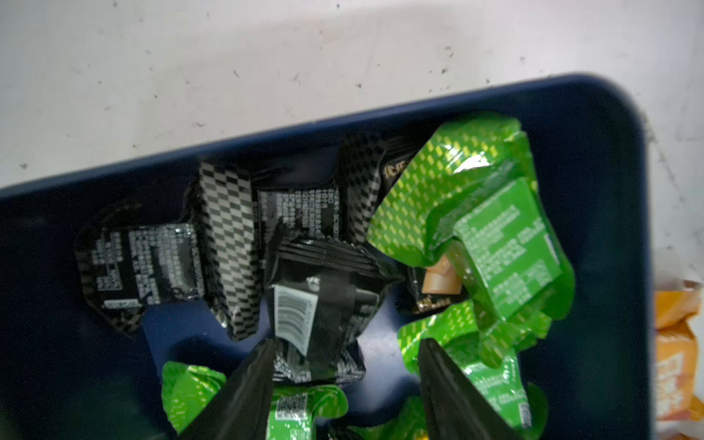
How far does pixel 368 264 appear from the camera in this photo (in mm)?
89

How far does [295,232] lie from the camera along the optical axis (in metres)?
0.094

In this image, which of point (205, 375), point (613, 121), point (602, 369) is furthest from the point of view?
point (205, 375)

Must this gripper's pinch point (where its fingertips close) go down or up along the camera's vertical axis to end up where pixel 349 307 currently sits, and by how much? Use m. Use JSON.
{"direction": "up", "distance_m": 0.022}

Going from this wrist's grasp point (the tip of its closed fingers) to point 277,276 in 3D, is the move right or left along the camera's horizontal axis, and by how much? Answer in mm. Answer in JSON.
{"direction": "left", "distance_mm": 24}

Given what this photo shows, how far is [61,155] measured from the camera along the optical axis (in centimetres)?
10.8

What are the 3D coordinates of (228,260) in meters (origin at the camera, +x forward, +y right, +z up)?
(0.093, -0.044, -0.016)

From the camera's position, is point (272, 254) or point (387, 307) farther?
point (387, 307)

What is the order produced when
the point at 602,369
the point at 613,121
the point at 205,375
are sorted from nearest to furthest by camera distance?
1. the point at 613,121
2. the point at 602,369
3. the point at 205,375

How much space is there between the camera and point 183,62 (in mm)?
106

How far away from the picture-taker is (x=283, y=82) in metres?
0.110

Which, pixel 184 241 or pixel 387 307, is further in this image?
pixel 387 307

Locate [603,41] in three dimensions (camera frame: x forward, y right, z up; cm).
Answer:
(11.7, 12.3, 7.7)

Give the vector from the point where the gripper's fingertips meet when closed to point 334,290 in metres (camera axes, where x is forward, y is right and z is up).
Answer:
(-0.014, -0.004, 0.027)

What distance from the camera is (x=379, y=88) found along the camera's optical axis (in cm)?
11.3

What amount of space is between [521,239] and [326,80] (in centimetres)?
10.0

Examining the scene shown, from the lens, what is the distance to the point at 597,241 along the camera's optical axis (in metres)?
0.082

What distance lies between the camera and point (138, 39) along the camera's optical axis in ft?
0.341

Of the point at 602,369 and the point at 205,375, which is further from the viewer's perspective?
the point at 205,375

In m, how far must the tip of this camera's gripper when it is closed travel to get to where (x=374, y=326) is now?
0.034

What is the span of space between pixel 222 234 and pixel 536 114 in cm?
11.8

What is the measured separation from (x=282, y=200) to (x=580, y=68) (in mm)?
152

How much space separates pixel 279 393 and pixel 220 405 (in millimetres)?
62

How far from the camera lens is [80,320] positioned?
0.091m

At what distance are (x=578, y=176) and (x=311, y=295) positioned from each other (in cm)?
9.8

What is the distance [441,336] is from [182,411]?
12.7cm

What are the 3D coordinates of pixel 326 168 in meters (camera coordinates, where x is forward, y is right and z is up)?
(0.113, -0.009, 0.020)
